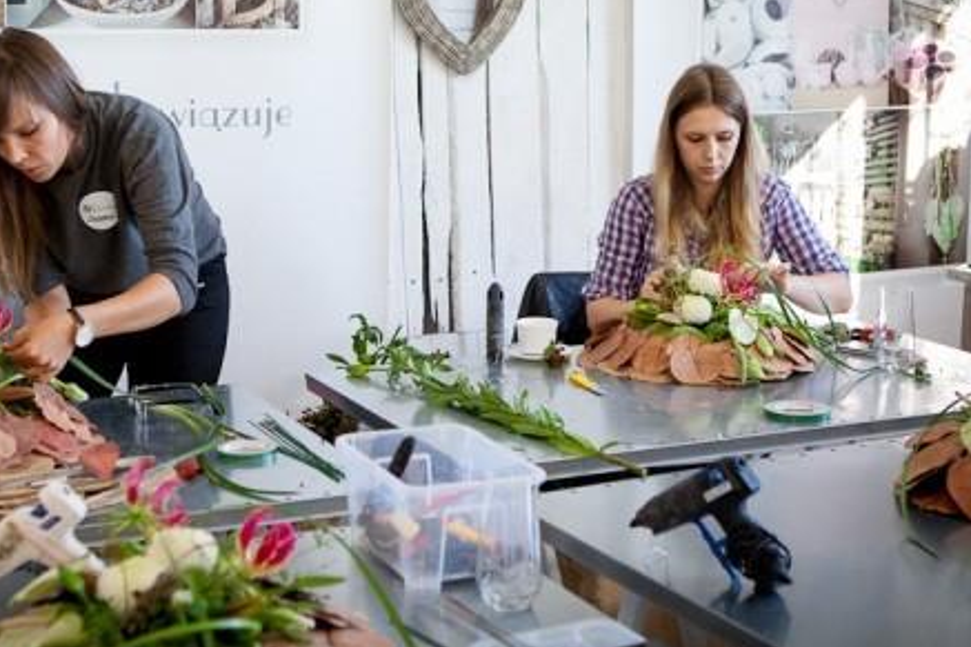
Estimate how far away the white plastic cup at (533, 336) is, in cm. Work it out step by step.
Edges: (515, 336), (556, 336)
Real size: about 9.3 cm
Size in the image = 556 - 515 = 41 px
Focal length: about 1480 px
Distance = focal length * real size / size in the image = 1480 * 9.3 / 41 = 335.7 cm
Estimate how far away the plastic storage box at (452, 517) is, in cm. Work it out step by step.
Edges: (345, 478), (544, 478)
Real size: about 25.0 cm
Size in the image = 544 - 345 = 199 px
Distance = focal length * real size / size in the image = 1480 * 25.0 / 199 = 185.9 cm
